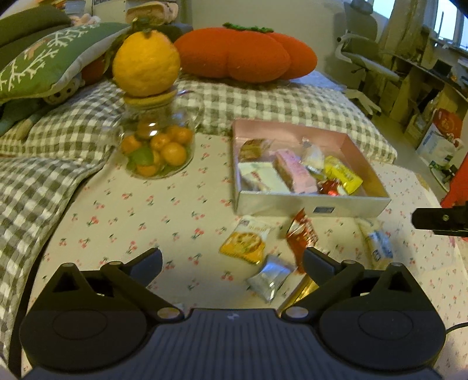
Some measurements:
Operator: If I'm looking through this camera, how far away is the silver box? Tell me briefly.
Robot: The silver box is at a depth of 11 inches.
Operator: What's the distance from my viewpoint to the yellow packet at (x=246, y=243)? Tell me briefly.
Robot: From the viewpoint of this photo, the yellow packet at (x=246, y=243) is 10 inches away.
